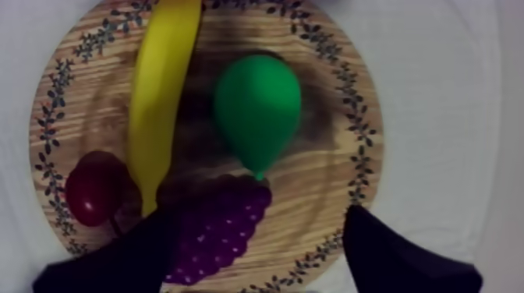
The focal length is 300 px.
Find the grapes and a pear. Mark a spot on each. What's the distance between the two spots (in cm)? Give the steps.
Grapes: at (214, 226), depth ≈ 21.4 cm
Pear: at (257, 105), depth ≈ 19.1 cm
Gap in the image plane ≈ 9.1 cm
Depth gap = 21.4 − 19.1 = 2.3 cm
Distance = √(gap in the image plane² + depth gap²) = √(9.1² + 2.3²) = 9.4 cm
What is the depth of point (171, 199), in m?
0.246
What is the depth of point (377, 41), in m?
0.250
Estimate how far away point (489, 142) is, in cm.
32.3
